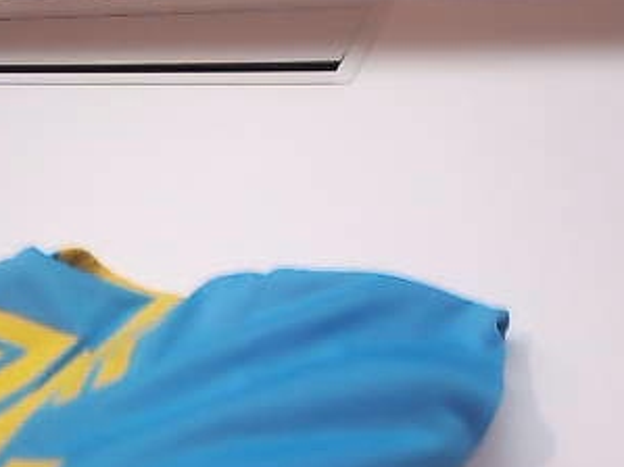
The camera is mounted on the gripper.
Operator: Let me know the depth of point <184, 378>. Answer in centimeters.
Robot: 37.8 cm.
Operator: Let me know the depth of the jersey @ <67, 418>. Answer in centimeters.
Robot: 36.9 cm.
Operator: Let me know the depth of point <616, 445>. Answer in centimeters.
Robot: 38.8 cm.
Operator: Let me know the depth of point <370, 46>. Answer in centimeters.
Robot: 68.6 cm.
